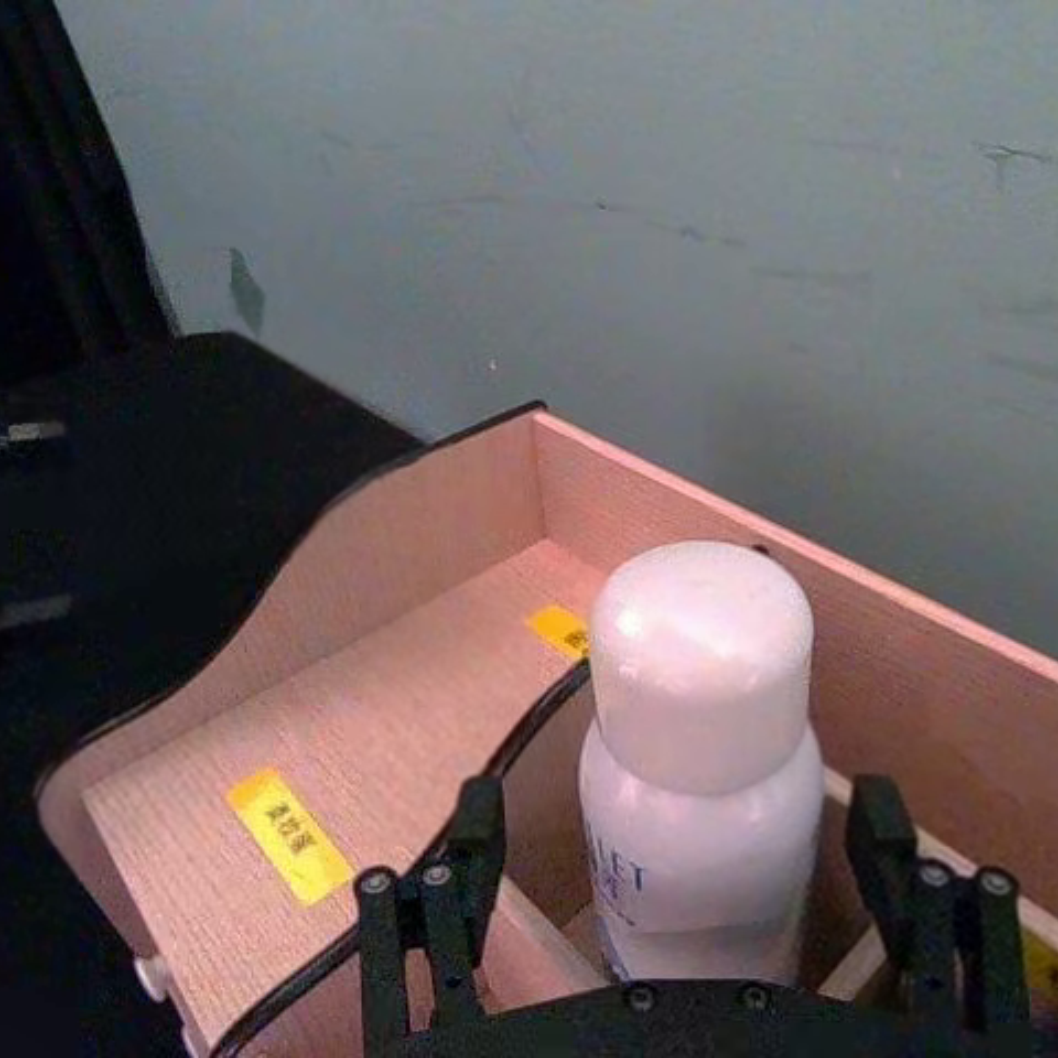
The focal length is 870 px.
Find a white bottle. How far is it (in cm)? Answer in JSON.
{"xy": [699, 761], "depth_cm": 13.3}
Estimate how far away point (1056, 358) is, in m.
0.26
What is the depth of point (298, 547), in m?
0.27
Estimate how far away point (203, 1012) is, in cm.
19.4
